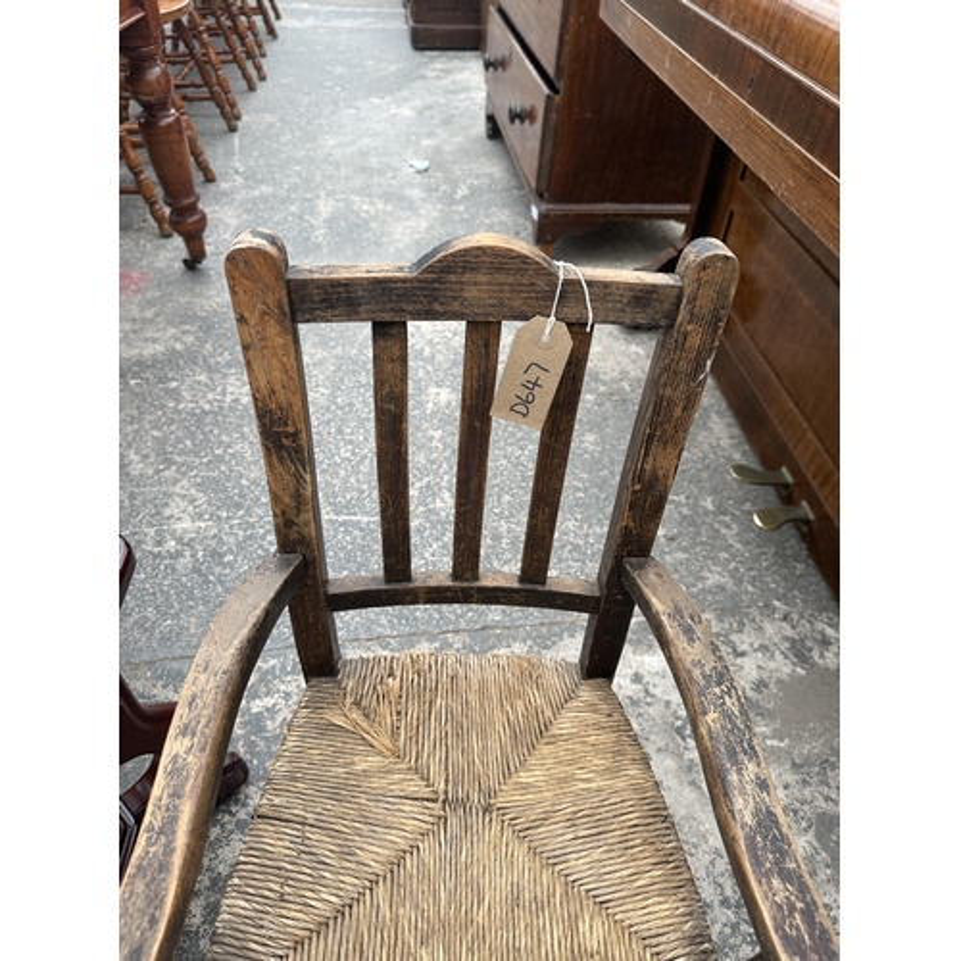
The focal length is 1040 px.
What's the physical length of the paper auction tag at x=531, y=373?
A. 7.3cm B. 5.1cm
A
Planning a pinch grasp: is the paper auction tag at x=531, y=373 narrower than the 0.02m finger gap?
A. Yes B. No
B
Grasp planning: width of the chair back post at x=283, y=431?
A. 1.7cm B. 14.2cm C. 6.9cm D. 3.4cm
D
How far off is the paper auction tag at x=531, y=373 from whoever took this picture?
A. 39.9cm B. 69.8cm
B
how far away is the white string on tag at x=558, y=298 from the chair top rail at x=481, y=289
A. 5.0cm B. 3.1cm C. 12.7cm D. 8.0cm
A
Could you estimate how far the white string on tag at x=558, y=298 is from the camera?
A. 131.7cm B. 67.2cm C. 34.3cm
B
